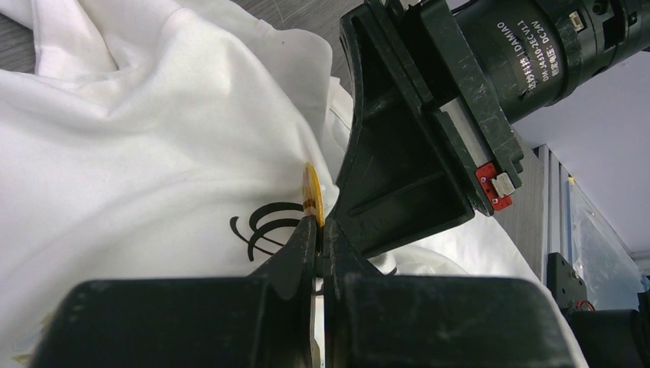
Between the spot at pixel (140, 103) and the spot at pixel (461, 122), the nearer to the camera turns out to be the spot at pixel (461, 122).
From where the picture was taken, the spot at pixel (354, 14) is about 5.1 inches away.
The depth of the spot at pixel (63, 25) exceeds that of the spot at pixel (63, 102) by 0.9 inches.
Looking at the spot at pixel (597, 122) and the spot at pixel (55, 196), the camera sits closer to the spot at pixel (55, 196).
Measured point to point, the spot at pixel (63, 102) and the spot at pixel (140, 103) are 1.1 inches apart.
